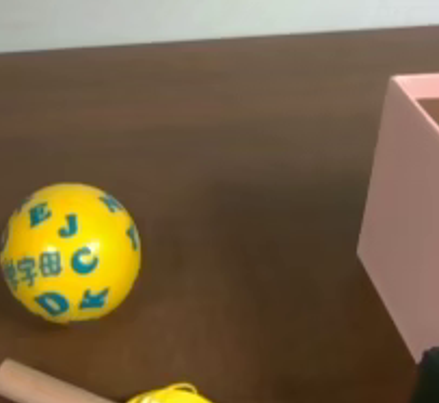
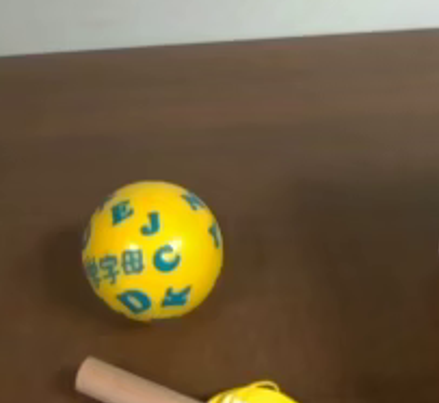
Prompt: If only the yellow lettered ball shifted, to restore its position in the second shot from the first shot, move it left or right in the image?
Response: right

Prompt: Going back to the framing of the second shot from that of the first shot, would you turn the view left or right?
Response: left

